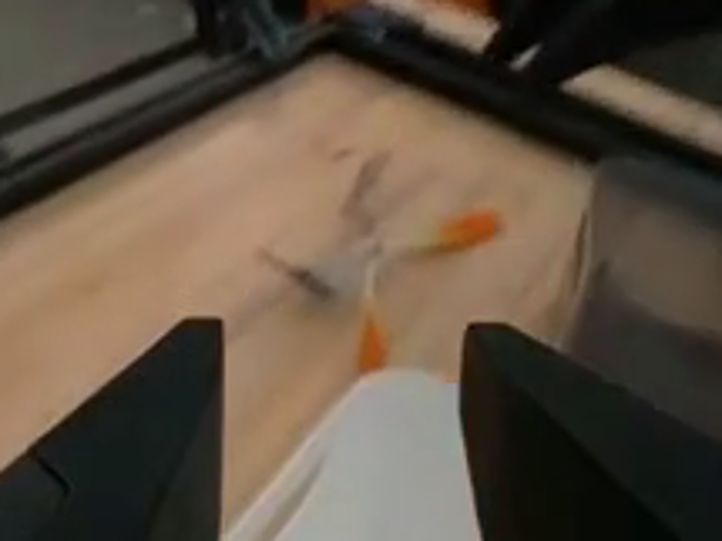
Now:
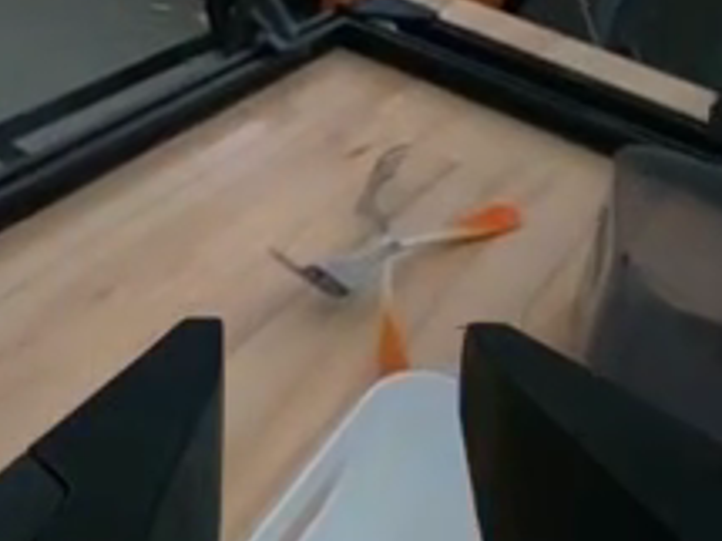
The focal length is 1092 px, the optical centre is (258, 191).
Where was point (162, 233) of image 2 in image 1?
[150, 232]
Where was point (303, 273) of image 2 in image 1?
[291, 274]
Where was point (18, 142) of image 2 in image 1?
[4, 141]
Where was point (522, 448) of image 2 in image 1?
on the gripper
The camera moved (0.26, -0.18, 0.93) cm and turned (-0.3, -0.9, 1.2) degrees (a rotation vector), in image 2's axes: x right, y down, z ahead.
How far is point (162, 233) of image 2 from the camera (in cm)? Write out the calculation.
Match in image 1: (150, 232)
Lens distortion: small
Corrected for the turn = (150, 232) rotated by (0.3, 0.9, -1.2) degrees = (168, 228)
Disparity in x = 168 - 162 = 6 px, too small to triangulate
Depth by eye ~ 53.9 cm
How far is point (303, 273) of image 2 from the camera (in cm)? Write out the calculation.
Match in image 1: (291, 274)
Lens distortion: small
Corrected for the turn = (291, 274) rotated by (0.3, 0.9, -1.2) degrees = (310, 267)
Disparity in x = 310 - 303 = 7 px, too small to triangulate
Depth by eye ~ 52.4 cm
